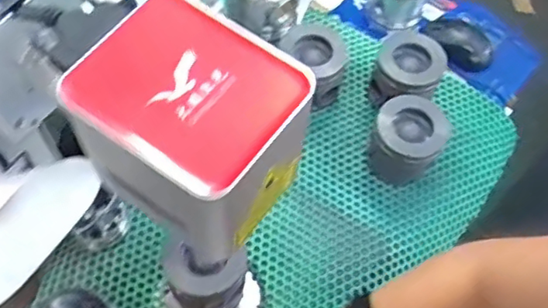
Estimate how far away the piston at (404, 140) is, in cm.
74.7
